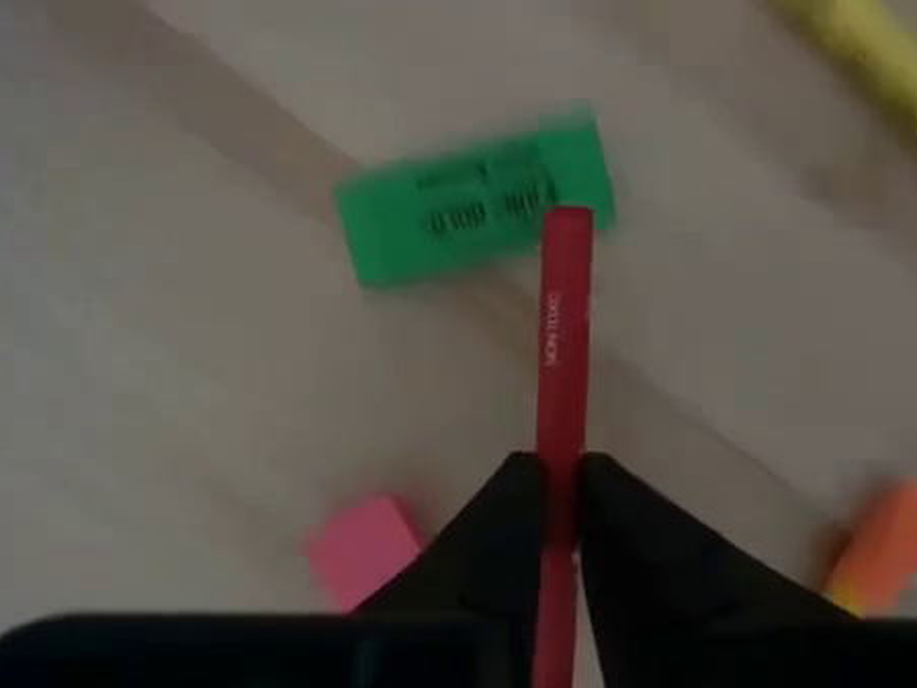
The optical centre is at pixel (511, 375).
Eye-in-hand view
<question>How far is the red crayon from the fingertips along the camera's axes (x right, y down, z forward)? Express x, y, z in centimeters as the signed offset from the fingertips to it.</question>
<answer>(-0.2, -2.3, -0.5)</answer>
